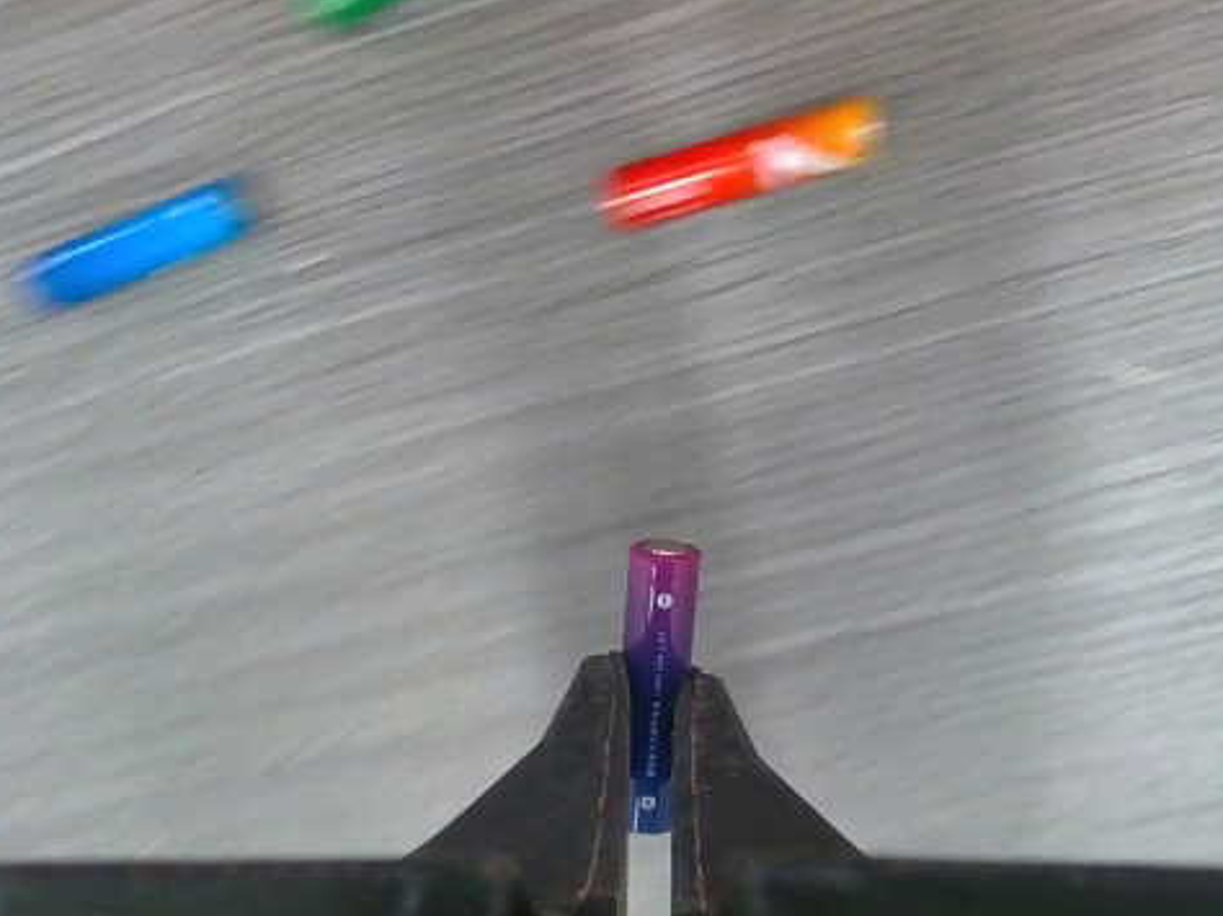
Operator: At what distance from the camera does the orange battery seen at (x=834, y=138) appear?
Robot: Approx. 15.8cm.
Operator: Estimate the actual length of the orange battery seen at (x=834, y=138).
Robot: Approx. 4.8cm.
